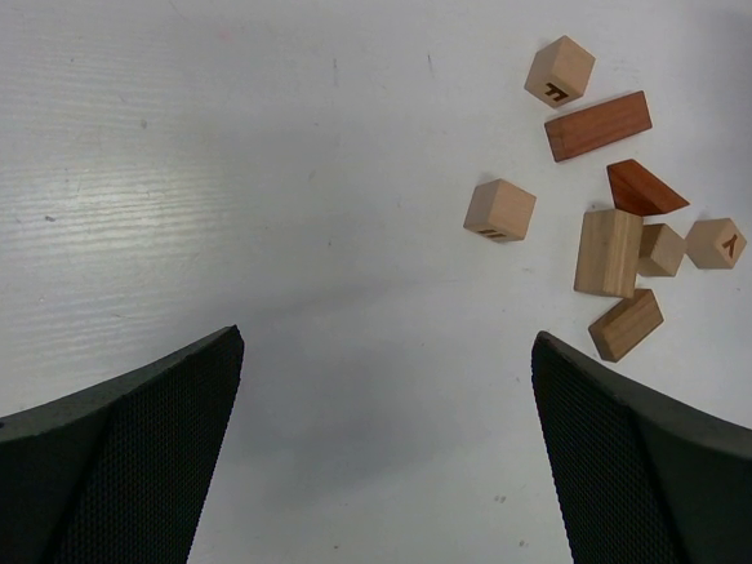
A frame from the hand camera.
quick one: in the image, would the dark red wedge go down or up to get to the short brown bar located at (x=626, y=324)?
down

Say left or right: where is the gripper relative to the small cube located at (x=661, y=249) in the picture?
left

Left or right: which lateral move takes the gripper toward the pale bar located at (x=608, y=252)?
right

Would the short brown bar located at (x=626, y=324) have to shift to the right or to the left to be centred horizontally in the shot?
left

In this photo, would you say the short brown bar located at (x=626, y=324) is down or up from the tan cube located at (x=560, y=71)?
down

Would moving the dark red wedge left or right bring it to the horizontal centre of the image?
left

